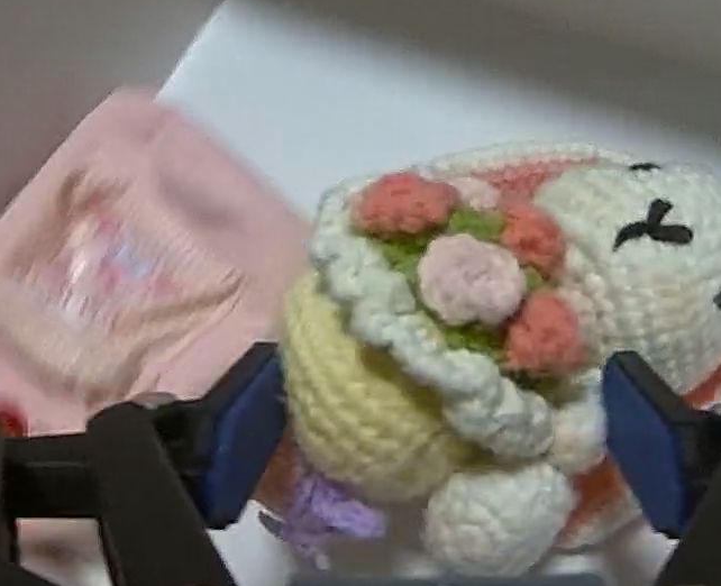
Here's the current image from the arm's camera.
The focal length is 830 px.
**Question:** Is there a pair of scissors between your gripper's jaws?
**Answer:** No, there isn't.

**Question:** Looking at this photo, what's the depth of pixel (431, 328) (cm)?
**Answer:** Pixel (431, 328) sits about 12cm away.

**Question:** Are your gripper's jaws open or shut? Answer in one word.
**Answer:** Open

**Question:** What distance separates the point at (126, 266) from the crocheted bunny at (553, 300) (cm)?
**Answer:** That's roughly 12cm.

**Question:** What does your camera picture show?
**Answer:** A crocheted white animal toy with a bouquet of red and pink flowers is between two dark gripper jaws, with a pink item lying on a white surface behind it.

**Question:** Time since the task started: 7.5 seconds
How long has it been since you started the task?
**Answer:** 7.5 seconds

